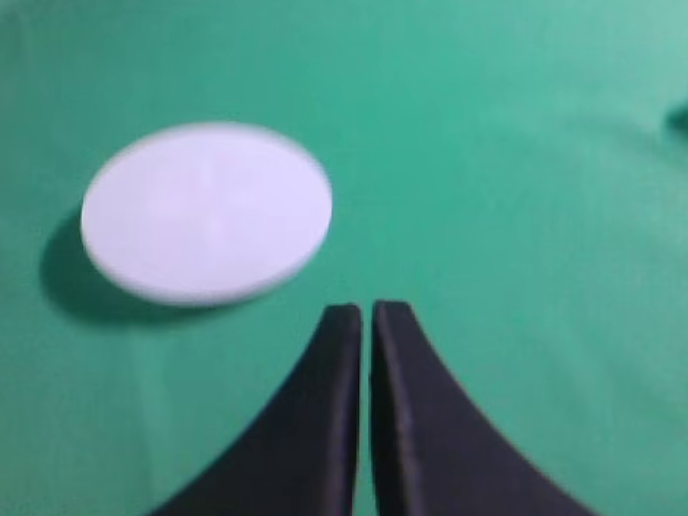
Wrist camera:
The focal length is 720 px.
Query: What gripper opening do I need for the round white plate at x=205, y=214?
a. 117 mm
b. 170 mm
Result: a. 117 mm
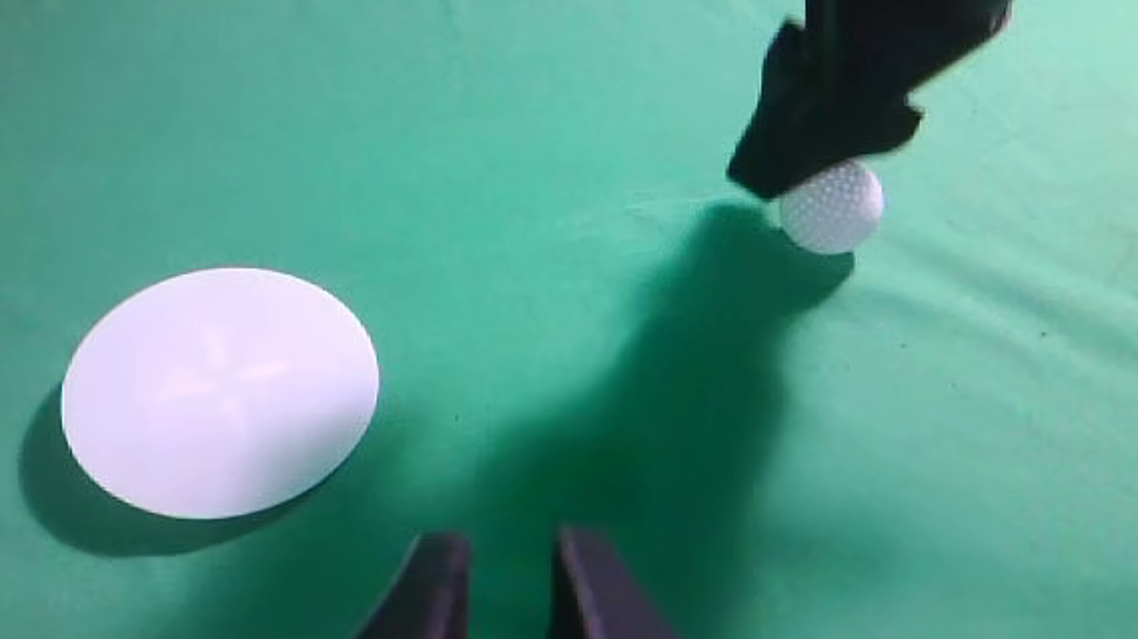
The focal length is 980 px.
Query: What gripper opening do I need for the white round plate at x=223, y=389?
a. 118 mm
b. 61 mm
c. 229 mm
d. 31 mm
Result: a. 118 mm
